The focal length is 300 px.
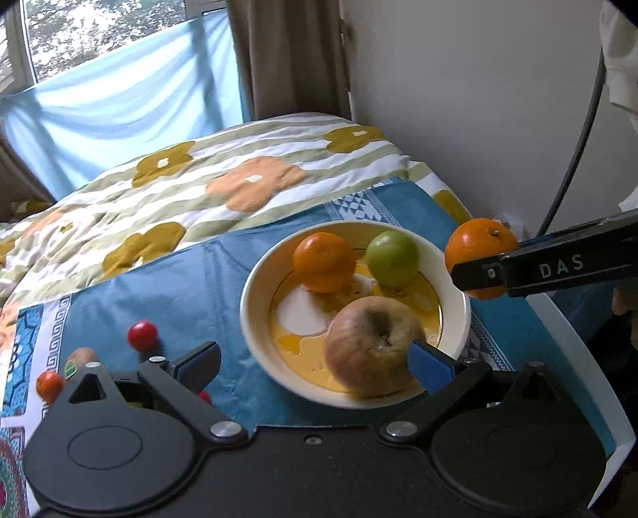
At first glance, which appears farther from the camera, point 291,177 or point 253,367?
point 291,177

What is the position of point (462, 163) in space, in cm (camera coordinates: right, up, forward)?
(49.5, 37.5, 85.1)

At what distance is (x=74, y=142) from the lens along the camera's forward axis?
3.424ft

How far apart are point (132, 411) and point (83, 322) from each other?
1.117ft

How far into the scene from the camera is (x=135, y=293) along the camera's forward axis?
0.319 m

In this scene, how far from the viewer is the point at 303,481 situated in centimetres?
4.7

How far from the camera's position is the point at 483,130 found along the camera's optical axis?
27.64 inches

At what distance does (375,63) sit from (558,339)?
1.241m

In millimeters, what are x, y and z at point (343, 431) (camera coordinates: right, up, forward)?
(7, -36, 63)

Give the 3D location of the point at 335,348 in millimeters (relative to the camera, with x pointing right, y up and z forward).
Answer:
(14, -47, 188)

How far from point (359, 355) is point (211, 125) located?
1566mm

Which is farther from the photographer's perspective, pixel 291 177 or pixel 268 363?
pixel 291 177

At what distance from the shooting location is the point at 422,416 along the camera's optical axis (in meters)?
0.065

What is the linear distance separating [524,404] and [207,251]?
359 millimetres

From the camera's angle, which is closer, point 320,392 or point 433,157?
point 320,392

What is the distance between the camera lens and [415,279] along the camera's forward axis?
29.0 cm

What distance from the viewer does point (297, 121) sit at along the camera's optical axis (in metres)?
1.126

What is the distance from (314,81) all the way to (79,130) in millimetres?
1237

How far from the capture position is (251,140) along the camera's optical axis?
1.011 m

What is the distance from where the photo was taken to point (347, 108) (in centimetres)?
132.6

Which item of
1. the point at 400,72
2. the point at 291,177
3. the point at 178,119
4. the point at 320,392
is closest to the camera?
the point at 320,392

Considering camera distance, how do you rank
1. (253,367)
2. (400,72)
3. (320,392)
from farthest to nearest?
(400,72) > (253,367) > (320,392)

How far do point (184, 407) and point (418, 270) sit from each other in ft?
0.819
